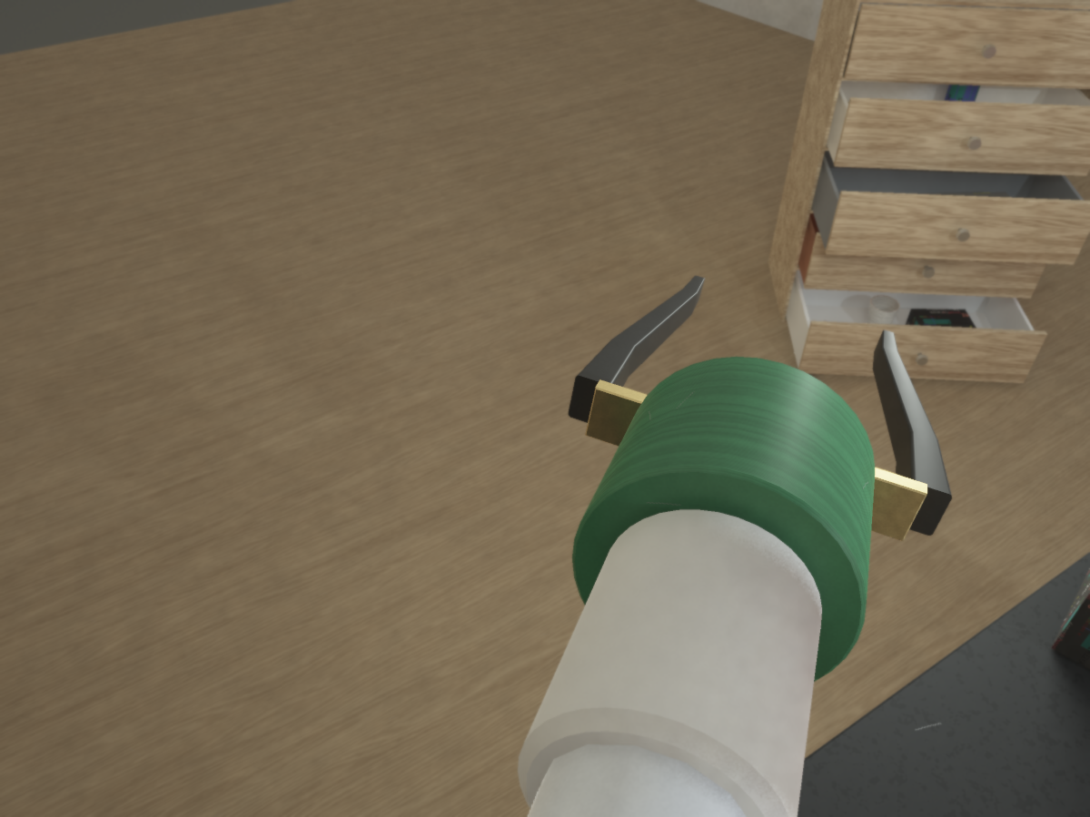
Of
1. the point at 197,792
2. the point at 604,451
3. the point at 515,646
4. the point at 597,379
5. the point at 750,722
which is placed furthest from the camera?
the point at 604,451

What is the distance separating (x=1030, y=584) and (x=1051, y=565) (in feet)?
0.250

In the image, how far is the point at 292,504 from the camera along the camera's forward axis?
1.870 metres

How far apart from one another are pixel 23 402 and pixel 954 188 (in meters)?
2.272

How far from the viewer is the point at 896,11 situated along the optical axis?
1811 millimetres

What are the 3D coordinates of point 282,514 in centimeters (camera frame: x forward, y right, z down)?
(185.0, -54.2, 21.8)

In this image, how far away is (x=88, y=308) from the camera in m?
2.368

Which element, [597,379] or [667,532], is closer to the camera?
[667,532]

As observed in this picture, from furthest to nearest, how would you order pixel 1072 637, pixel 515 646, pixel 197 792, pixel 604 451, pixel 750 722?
pixel 604 451 → pixel 515 646 → pixel 197 792 → pixel 1072 637 → pixel 750 722

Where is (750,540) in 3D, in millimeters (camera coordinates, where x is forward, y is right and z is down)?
(211, 48, 31)

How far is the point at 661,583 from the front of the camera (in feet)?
0.650

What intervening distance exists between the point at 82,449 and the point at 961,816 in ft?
6.310

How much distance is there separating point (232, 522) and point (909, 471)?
1736 millimetres

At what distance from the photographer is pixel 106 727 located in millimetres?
1501

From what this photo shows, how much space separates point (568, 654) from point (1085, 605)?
0.551m

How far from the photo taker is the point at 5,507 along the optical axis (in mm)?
1854

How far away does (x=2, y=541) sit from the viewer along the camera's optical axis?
178.9 centimetres

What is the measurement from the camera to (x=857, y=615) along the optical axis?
0.223 meters

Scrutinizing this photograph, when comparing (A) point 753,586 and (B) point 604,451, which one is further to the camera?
(B) point 604,451

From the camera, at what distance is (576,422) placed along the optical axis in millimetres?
2063

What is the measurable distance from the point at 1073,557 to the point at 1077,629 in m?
1.362

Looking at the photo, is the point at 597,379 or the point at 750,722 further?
the point at 597,379

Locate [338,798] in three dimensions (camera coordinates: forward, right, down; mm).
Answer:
(1418, -327, 617)
